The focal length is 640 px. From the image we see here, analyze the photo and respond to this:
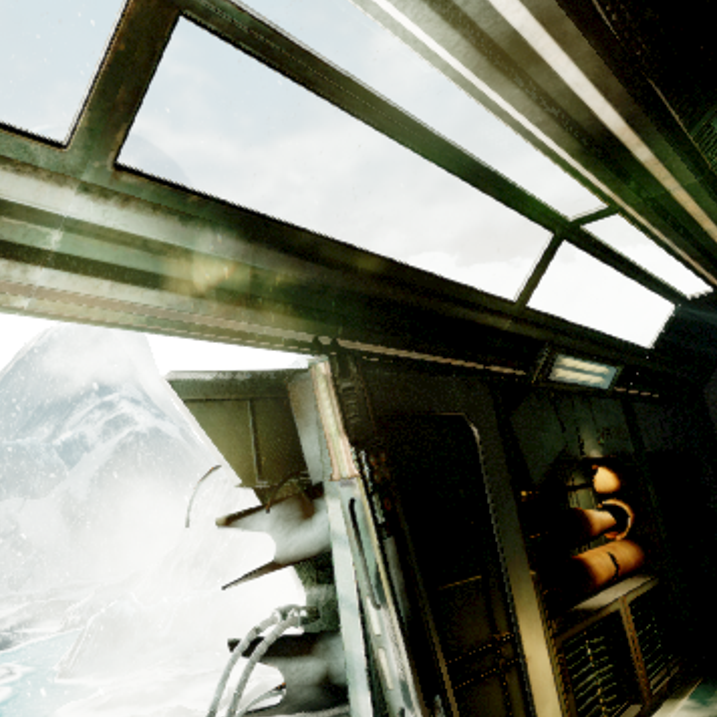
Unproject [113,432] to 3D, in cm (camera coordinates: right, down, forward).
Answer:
(-2099, 600, 5490)

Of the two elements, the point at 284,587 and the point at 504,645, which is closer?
the point at 504,645

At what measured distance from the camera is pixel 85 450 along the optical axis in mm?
52689

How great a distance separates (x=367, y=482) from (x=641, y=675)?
4069mm

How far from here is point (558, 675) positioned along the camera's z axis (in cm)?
469

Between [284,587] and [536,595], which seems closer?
[536,595]

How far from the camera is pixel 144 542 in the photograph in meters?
45.0

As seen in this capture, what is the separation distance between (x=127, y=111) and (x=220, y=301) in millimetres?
1018

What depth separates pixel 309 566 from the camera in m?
4.02

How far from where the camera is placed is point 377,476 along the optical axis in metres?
3.43

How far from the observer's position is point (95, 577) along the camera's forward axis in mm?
41494

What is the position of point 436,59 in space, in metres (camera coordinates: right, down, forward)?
(0.33, -1.27, 2.61)

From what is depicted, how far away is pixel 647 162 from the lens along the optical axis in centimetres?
392

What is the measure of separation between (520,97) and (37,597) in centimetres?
3750

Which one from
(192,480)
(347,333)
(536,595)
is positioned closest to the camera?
(347,333)

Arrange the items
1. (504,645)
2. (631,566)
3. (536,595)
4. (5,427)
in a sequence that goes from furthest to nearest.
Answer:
(5,427) → (631,566) → (536,595) → (504,645)

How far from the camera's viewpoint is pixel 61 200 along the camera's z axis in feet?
7.04

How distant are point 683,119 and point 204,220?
9.17ft

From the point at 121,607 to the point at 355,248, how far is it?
16.3m

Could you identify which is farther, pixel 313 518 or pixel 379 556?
pixel 313 518

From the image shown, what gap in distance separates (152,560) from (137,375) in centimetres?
2886

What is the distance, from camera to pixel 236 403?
3.95 m

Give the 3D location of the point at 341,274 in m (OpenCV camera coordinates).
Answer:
(-0.10, -0.46, 3.40)
